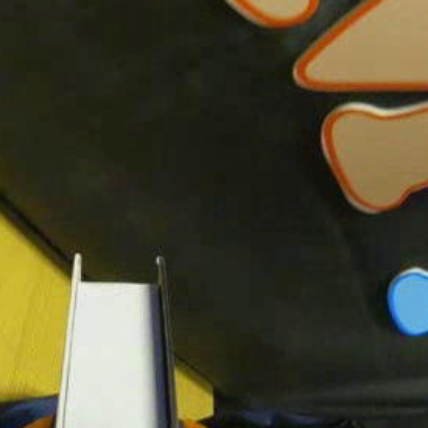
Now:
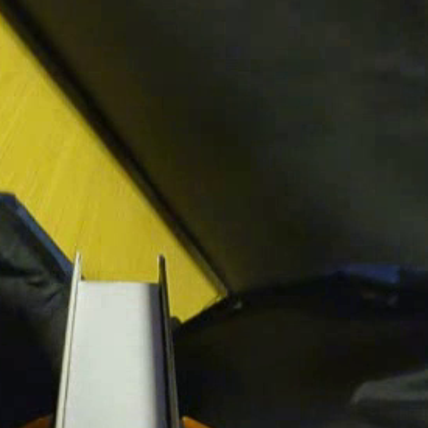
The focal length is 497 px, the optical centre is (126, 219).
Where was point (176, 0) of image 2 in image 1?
[138, 233]
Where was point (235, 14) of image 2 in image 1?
[178, 238]
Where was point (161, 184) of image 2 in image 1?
hidden
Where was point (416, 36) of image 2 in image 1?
[304, 238]
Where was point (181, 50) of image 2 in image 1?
[145, 258]
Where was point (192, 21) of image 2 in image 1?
[150, 243]
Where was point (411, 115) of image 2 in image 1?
[312, 279]
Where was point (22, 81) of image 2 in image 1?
[38, 278]
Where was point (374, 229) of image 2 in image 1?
[305, 343]
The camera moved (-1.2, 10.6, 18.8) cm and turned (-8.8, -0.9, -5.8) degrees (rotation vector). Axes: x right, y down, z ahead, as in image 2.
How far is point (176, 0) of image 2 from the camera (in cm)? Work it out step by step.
In image 1: (138, 233)
Lens distortion: too large to triangulate
Depth by eye ≈ 30.0 cm
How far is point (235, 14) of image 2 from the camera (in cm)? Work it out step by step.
In image 1: (178, 238)
Lens distortion: too large to triangulate
Depth by eye ≈ 29.8 cm
